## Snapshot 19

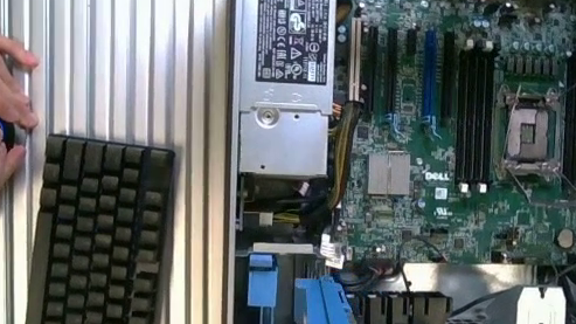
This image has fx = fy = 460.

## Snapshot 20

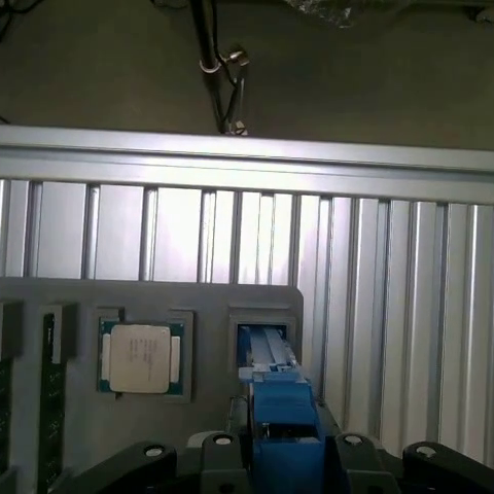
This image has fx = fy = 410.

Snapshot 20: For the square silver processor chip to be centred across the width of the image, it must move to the right.
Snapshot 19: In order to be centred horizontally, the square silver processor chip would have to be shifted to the left.
